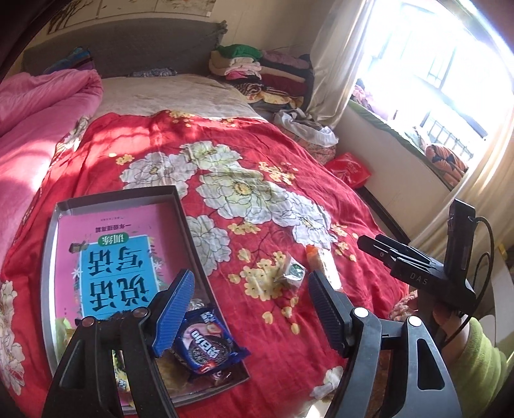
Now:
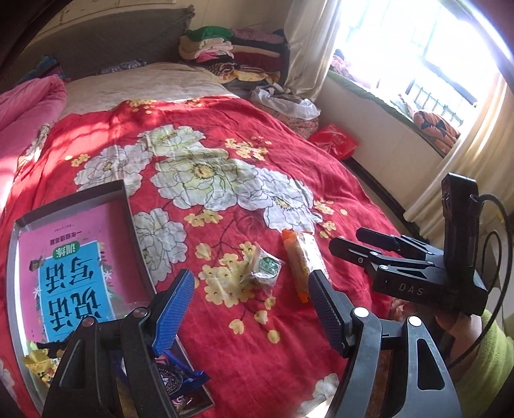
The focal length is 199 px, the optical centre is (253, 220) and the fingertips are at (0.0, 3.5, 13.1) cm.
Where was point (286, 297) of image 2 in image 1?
[306, 298]
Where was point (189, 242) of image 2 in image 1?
[232, 246]
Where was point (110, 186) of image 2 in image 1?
[161, 189]
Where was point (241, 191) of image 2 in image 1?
[274, 209]
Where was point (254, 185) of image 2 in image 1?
[285, 206]
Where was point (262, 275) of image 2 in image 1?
[292, 277]
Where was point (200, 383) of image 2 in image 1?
[241, 358]
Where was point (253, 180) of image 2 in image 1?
[285, 201]
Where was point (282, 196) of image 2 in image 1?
[307, 217]
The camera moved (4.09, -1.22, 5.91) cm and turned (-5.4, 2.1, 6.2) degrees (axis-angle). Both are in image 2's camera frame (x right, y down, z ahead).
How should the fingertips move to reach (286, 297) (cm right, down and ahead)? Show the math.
In image 1: (306, 298)
Lens distortion: too large to triangulate
Depth ≈ 22.8 cm
Right of the camera ≈ 4.1 cm
Down from the camera ≈ 9.5 cm
Offset = (right, down, depth) - fingertips = (4.1, 9.5, 22.8) - (0.0, 3.5, 13.1) = (4.1, 6.0, 9.7) cm
If I closed now, would that point be between the fingertips? no
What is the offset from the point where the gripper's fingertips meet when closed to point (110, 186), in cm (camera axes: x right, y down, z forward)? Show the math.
In image 1: (161, 189)
Lens distortion: too large to triangulate
Depth ≈ 23.3 cm
Right of the camera ≈ -20.9 cm
Down from the camera ≈ -5.0 cm
Offset = (right, down, depth) - fingertips = (-20.9, -5.0, 23.3) - (0.0, 3.5, 13.1) = (-20.9, -8.5, 10.2) cm
If I closed now, would that point be between the fingertips? no
